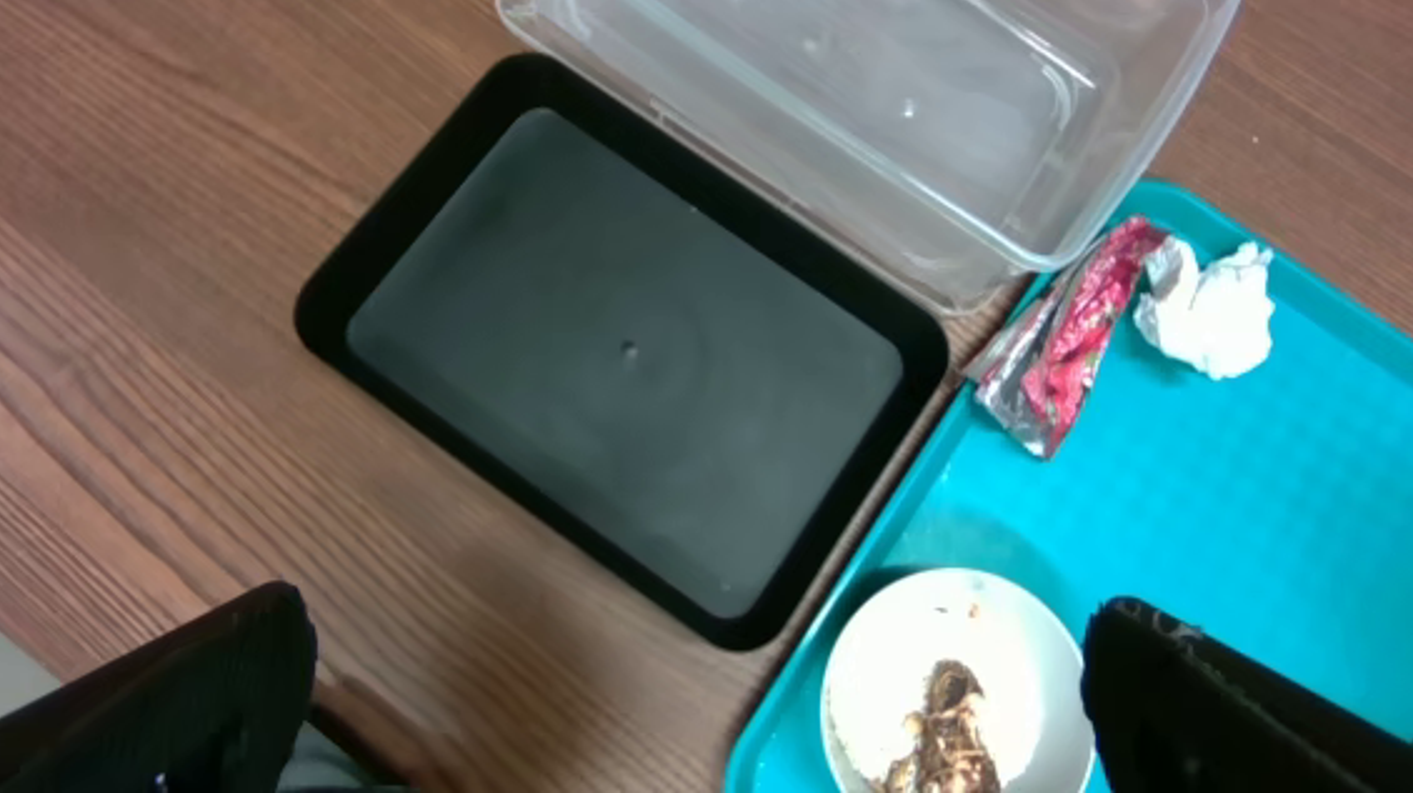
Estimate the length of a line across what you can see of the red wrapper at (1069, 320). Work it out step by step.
Physical span ≈ 12.8 cm
Endpoints: (1003, 421), (1139, 217)
Span in pixels = √((1139 - 1003)² + (421 - 217)²) = 245 px
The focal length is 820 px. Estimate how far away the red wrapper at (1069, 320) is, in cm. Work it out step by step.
Depth = focal length · physical span / span in pixels = 820 · 12.8 / 245 = 42.8 cm
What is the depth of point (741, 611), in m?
0.391
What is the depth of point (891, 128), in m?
0.449
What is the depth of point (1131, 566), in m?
0.407
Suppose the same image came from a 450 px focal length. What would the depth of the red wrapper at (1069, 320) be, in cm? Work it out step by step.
Depth = focal length · physical span / span in pixels = 450 · 12.8 / 245 = 23.5 cm
